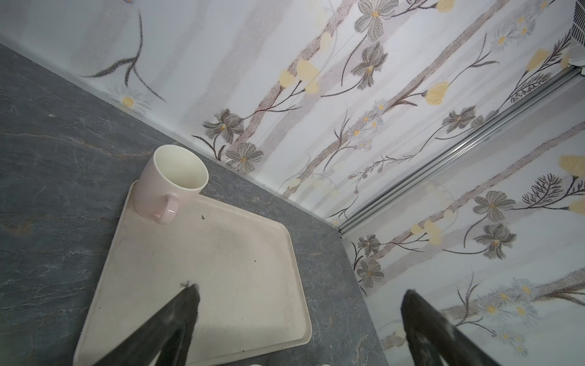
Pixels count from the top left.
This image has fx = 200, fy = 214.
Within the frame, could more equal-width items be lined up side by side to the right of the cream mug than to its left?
yes
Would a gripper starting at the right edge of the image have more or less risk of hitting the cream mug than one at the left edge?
less
